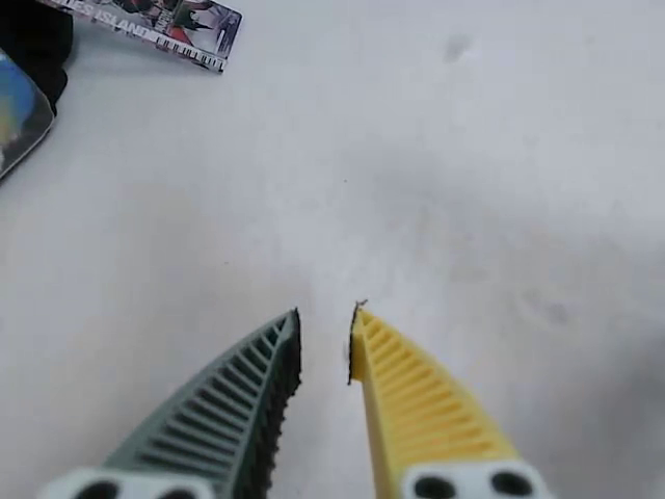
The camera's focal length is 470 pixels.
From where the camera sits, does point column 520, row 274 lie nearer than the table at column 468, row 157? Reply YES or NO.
YES

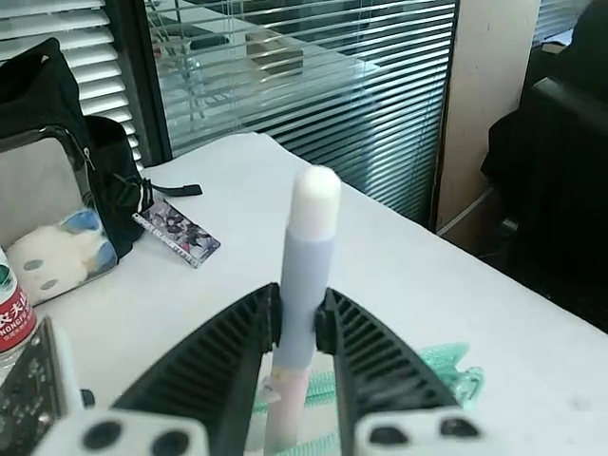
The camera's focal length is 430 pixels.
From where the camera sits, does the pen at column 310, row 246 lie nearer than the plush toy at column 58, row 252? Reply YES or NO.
YES

